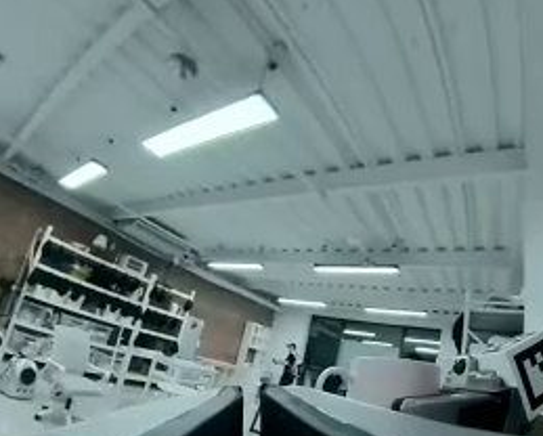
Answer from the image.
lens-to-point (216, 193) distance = 375 cm
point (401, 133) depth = 230 cm
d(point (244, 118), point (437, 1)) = 124 cm
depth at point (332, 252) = 433 cm
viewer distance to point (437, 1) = 136 cm
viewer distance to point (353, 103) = 217 cm
